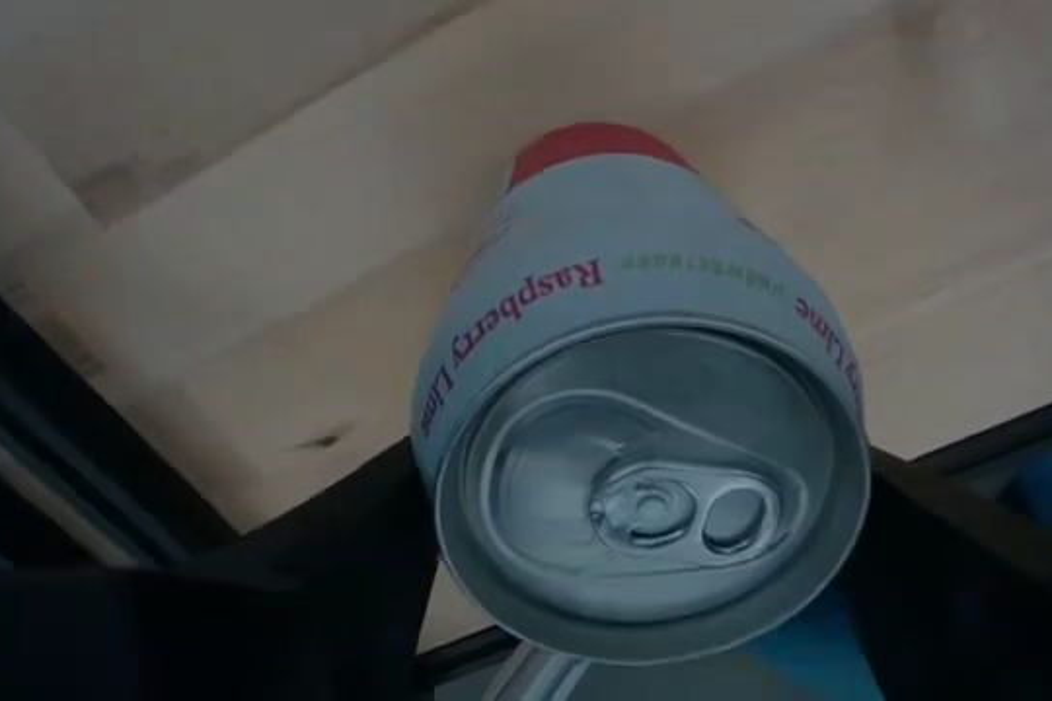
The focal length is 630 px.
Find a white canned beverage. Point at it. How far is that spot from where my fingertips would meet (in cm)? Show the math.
Where the fingertips would meet: pixel (637, 467), depth ≈ 11.0 cm
White canned beverage: pixel (641, 448), depth ≈ 7.8 cm
Ahead = object depth - fingertip depth = 7.8 - 11.0 = -3.2 cm
Right of the fingertips ≈ -0.2 cm
Down from the fingertips ≈ -0.8 cm
Distance = √(ahead² + right² + down²) = √((-3.2)² + (-0.2)² + (-0.8)²) = 3.3 cm
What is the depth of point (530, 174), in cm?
12.4
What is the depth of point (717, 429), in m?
0.078
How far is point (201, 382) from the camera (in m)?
0.200
